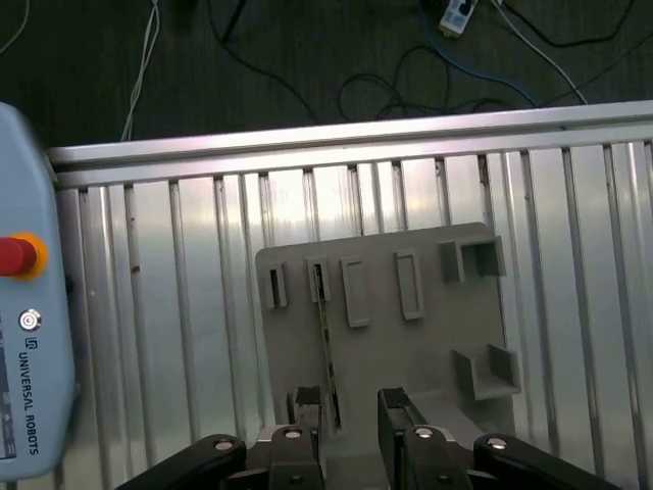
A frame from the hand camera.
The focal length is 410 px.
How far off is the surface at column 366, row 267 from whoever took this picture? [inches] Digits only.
14

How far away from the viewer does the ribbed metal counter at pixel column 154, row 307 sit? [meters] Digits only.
0.35

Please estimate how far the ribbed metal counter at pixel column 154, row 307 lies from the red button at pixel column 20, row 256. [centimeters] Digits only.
11

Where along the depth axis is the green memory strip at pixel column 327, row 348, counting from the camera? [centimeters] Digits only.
34

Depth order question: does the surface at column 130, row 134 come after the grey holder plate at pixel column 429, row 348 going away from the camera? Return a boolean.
True

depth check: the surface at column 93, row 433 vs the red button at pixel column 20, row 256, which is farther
surface at column 93, row 433

